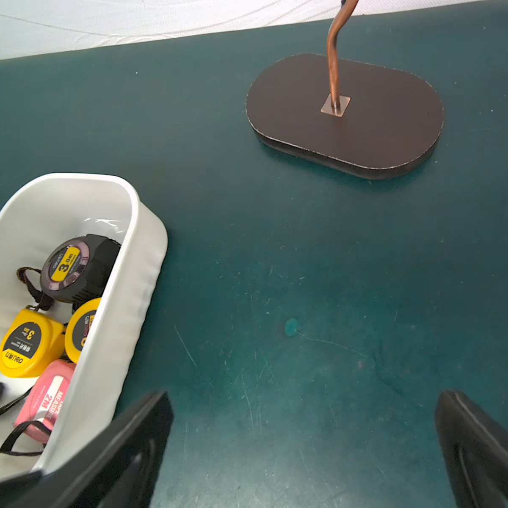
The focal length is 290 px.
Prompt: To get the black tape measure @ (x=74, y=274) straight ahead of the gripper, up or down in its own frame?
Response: Go down.

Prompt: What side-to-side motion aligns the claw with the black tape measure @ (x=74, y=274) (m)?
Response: It comes to 0.211 m left.

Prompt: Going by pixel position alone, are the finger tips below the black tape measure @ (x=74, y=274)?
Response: Yes.

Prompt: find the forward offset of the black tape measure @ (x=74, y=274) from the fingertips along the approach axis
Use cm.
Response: 16.5 cm or so.

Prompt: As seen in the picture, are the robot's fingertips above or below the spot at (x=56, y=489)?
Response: The robot's fingertips appear above the spot at (x=56, y=489) in the picture.

